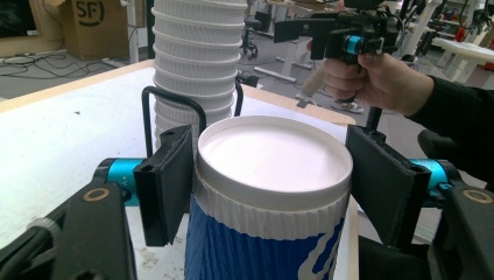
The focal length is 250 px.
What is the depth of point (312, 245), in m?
0.08
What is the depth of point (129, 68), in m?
0.61
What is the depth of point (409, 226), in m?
0.07
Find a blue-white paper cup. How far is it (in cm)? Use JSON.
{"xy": [270, 204], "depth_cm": 7.4}
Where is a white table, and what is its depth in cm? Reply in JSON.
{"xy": [53, 140], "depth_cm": 33.8}
